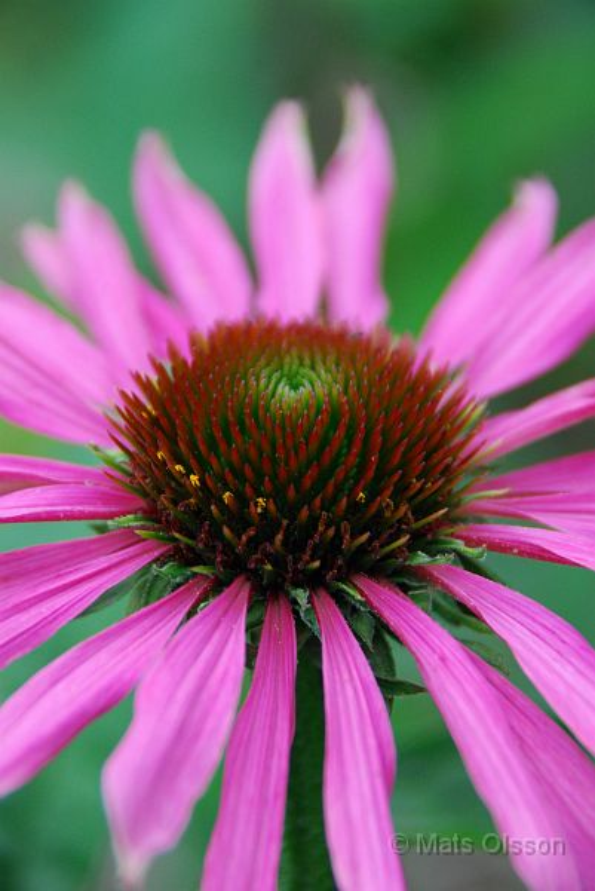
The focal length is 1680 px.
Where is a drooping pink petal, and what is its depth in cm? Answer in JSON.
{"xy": [175, 732], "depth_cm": 13.3}
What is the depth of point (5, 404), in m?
0.176
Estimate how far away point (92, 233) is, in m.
0.205
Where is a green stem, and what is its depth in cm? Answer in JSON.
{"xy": [307, 790], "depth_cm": 15.5}
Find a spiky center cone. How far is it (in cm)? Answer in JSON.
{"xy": [297, 452], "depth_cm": 16.2}
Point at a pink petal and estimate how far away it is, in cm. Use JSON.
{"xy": [480, 734], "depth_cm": 13.7}
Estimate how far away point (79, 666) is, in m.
0.142
